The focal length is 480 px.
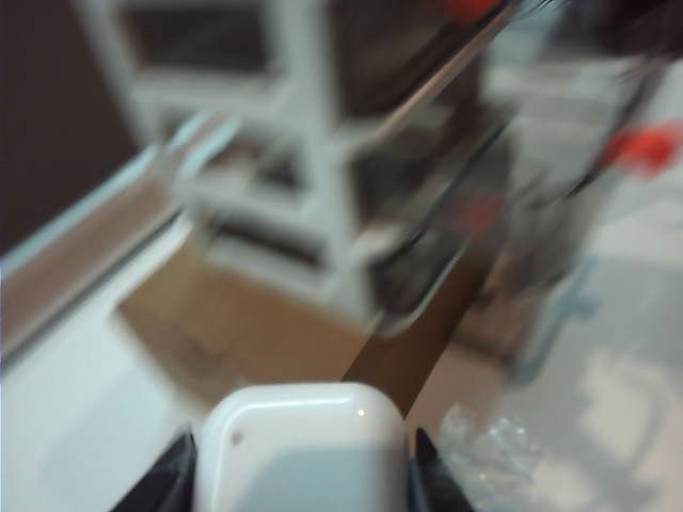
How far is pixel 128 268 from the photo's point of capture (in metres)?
0.481

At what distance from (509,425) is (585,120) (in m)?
0.354

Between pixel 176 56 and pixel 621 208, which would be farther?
pixel 621 208

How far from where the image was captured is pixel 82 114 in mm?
544

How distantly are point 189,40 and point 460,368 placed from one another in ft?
0.820

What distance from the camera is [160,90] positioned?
0.778 feet

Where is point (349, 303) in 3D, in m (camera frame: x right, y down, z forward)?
(-0.001, 0.024, 0.250)

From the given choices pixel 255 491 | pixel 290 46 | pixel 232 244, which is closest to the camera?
pixel 255 491

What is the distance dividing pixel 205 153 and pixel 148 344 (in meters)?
0.147

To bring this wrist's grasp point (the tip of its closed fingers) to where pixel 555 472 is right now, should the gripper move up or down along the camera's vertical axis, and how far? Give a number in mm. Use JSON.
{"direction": "down", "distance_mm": 80}

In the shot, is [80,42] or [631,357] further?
[80,42]

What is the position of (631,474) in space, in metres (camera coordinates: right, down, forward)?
(0.150, 0.116, 0.259)

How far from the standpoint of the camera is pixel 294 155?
0.218m

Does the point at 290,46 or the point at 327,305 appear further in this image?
the point at 327,305

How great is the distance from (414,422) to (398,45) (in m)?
0.222

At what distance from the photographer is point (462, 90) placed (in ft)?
0.787

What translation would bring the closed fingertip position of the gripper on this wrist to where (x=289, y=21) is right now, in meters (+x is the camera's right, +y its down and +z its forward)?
(-0.012, -0.120, 0.074)

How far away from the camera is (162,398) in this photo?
1.181ft

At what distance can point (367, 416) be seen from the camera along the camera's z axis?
0.092 metres

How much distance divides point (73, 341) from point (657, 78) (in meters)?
0.648

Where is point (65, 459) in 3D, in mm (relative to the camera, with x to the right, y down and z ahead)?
(-200, 142, 341)

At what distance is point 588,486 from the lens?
259 mm

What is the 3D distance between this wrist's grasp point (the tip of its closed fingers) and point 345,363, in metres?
0.140

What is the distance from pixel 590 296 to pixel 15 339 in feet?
1.595

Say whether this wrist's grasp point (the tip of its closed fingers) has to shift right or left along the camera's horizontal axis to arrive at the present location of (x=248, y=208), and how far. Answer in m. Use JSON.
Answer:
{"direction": "left", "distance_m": 0.045}

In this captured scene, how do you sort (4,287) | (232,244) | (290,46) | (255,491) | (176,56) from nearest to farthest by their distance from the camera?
(255,491), (290,46), (176,56), (232,244), (4,287)

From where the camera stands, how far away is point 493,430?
0.291 meters
